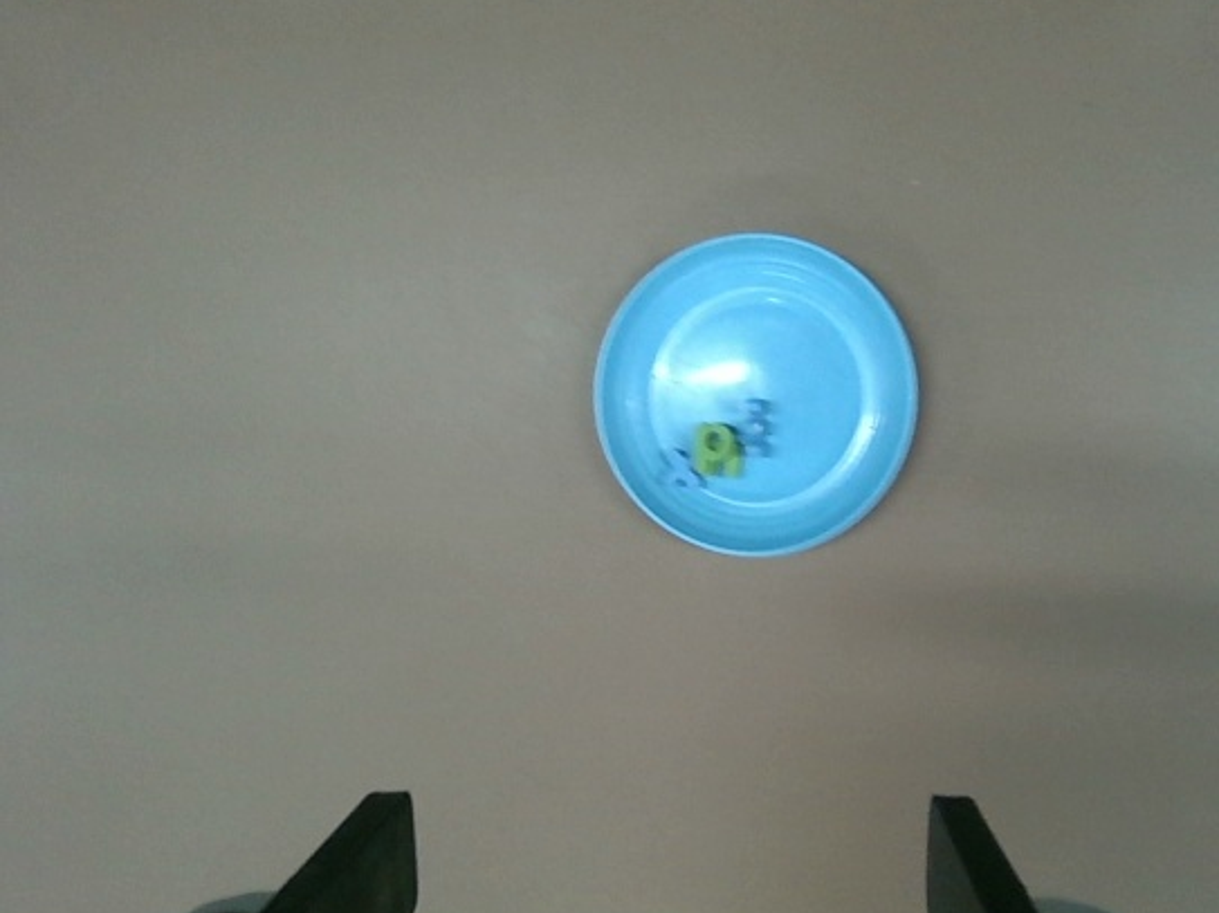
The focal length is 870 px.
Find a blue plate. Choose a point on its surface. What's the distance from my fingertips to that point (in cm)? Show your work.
Where the fingertips would meet: pixel (670, 845), depth ~ 16.4 cm
Blue plate: pixel (755, 382), depth ~ 55.8 cm
Forward = object depth - fingertip depth = 55.8 - 16.4 = 39.4 cm
Right of the fingertips ~ 2.9 cm
Down from the fingertips ~ -14.8 cm
Total distance = sqrt(forward**2 + right**2 + down**2) = sqrt(39.4**2 + 2.9**2 + (-14.8)**2) = 42.2 cm
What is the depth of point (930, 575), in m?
0.567
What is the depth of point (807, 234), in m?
0.547
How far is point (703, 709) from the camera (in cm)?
59.7
